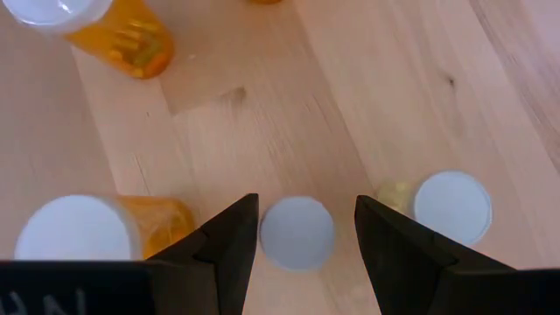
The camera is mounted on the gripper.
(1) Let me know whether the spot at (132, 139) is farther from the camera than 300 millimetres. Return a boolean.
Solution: false
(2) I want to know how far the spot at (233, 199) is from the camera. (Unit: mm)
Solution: 164 millimetres
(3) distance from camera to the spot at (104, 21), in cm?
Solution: 12.8 centimetres
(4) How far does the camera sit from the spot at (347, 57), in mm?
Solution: 167 millimetres
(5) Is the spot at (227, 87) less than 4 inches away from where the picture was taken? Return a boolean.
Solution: false
